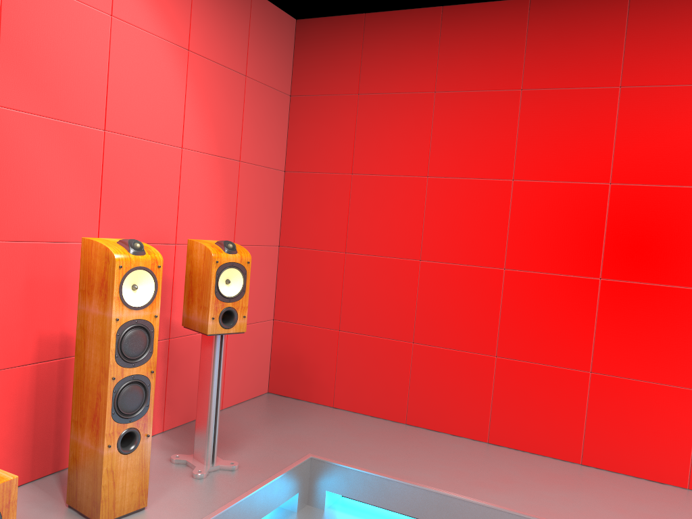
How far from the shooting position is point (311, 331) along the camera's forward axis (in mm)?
3921

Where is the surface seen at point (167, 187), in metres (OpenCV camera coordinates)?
(-0.90, -0.36, 3.03)

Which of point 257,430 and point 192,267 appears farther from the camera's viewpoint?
point 257,430

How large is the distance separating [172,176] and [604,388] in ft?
8.20

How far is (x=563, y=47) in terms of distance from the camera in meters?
3.22

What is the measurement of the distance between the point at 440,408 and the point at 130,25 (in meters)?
2.61

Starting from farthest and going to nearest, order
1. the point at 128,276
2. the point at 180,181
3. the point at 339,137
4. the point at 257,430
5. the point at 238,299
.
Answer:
the point at 339,137 → the point at 257,430 → the point at 180,181 → the point at 238,299 → the point at 128,276

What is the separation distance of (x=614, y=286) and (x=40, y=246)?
2.73 metres

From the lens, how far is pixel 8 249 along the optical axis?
2303 millimetres

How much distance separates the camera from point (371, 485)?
287 cm

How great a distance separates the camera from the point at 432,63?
11.6 ft

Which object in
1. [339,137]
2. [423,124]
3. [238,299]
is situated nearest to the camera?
[238,299]

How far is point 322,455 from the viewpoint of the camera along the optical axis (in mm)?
3045

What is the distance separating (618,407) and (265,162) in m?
2.46

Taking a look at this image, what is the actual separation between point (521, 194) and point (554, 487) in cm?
152

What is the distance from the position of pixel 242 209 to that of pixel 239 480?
5.25ft

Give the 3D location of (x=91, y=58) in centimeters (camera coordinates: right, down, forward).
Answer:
(-109, -86, 256)

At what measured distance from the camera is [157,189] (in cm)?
298

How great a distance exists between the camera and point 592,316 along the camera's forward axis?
3167 millimetres

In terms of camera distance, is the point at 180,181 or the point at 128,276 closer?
the point at 128,276

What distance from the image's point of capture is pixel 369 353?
12.3 feet

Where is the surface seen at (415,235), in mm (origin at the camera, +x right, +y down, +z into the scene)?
(416, -144, 3600)

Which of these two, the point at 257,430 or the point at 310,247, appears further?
the point at 310,247
